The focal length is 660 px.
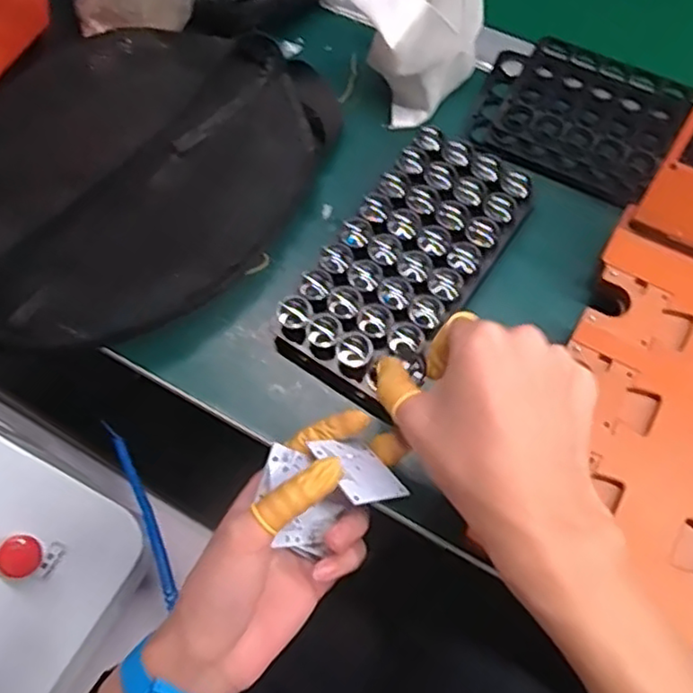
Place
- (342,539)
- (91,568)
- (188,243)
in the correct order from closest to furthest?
(342,539) → (188,243) → (91,568)

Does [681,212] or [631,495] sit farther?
[681,212]

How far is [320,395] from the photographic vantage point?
1.469ft

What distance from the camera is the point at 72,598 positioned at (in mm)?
499

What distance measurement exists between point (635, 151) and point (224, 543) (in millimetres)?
391

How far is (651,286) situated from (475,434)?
202mm

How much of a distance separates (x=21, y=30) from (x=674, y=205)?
474mm

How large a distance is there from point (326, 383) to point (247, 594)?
0.16 meters

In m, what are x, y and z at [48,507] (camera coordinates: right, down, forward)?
(-0.221, 0.120, 0.485)

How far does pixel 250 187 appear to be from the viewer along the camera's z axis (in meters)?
0.47

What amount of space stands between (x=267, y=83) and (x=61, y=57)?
6.04 inches

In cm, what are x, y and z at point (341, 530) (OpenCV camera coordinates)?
(-0.3, 9.6, 34.5)

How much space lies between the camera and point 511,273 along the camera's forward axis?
0.46 meters

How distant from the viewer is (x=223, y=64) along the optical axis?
489 millimetres

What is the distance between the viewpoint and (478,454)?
293 millimetres

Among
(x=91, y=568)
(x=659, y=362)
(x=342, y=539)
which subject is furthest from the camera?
(x=91, y=568)

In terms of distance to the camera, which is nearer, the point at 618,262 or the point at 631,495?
the point at 631,495

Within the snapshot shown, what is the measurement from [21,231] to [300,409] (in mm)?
235

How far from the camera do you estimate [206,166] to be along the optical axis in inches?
18.55

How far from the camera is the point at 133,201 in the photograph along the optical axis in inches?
18.62

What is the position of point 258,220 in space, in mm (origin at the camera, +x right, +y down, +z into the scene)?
(-63, -90, 470)

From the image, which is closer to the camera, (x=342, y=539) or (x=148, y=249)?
(x=342, y=539)

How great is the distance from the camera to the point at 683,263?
43.1 cm
